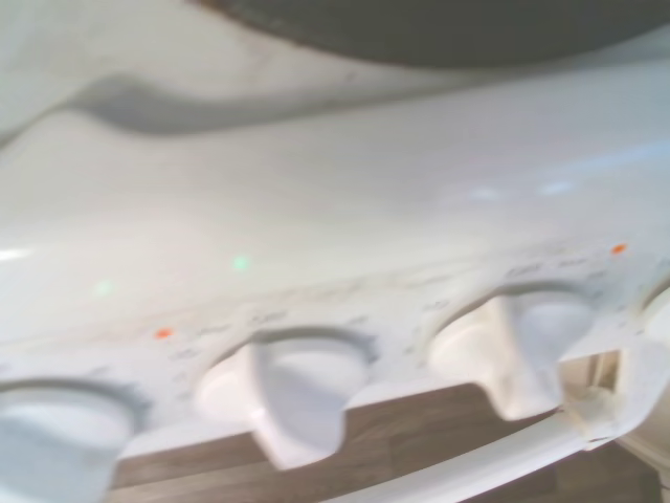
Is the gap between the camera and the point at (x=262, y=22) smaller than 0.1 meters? no
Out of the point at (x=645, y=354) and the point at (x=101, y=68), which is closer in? point at (x=101, y=68)
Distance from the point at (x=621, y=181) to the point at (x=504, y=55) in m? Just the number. 0.040
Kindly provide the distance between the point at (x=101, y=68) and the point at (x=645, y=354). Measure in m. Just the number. 0.223
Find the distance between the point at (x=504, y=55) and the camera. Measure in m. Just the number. 0.147
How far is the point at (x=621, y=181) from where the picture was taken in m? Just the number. 0.148
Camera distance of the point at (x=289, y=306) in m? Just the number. 0.162
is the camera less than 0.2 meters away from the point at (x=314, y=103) yes
